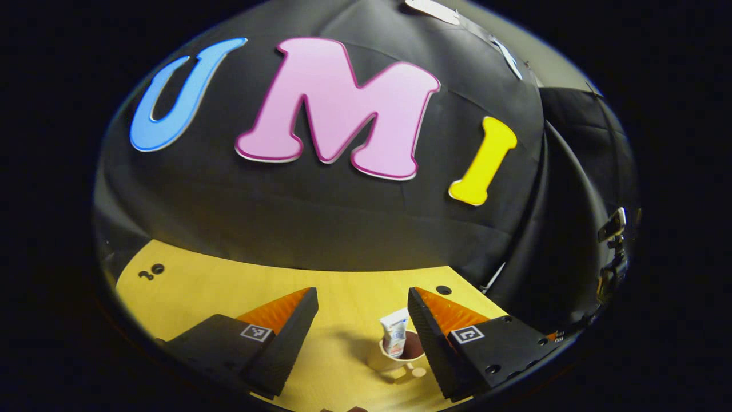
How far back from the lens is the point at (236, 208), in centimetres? 31.0
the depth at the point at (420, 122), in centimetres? 33.4
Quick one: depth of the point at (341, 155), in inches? 12.7
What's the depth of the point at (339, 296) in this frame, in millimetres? 402
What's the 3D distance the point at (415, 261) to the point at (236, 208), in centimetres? 52.9
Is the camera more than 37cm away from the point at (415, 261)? Yep.
